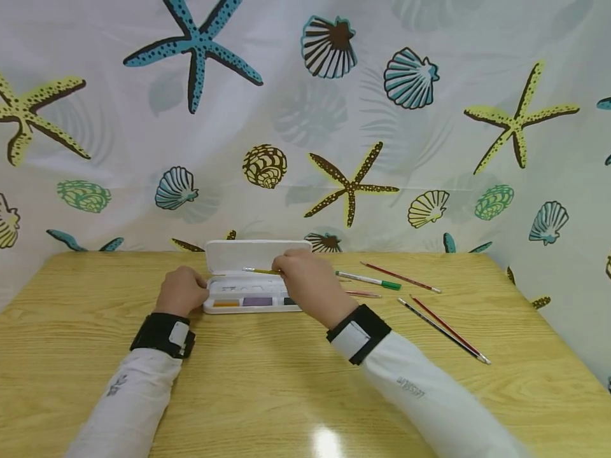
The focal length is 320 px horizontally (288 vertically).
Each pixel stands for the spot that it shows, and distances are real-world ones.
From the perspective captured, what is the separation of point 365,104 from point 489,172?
31.5 cm

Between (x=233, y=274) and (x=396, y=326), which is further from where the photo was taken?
(x=233, y=274)

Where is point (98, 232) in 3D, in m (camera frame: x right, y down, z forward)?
(-0.422, 0.008, 0.667)

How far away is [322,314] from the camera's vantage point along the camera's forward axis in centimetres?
41.3

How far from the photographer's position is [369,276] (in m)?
0.68

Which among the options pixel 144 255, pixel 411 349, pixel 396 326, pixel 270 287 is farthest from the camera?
pixel 144 255

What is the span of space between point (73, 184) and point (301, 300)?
46.9 centimetres

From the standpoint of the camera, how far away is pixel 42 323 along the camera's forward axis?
545mm

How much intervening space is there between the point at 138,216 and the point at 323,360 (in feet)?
1.54

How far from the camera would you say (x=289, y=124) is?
54.9cm

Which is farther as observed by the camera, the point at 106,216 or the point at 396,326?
the point at 106,216

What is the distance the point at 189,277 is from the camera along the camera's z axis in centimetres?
51.9

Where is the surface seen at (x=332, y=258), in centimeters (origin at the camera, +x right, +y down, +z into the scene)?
(6.2, 7.5, 73.6)

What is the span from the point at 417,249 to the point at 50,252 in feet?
2.63

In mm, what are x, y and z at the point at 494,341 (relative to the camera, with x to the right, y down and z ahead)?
(340, 224, 561)

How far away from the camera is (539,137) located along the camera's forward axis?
0.59m

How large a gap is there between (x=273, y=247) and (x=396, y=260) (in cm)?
30.5

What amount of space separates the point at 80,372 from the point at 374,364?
42.3 centimetres

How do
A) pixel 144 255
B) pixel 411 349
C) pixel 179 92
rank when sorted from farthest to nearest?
pixel 144 255, pixel 179 92, pixel 411 349

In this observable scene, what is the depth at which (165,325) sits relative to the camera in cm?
43.1

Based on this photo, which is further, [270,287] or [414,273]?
[414,273]

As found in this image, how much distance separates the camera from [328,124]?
55.1cm

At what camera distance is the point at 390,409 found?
1.487ft
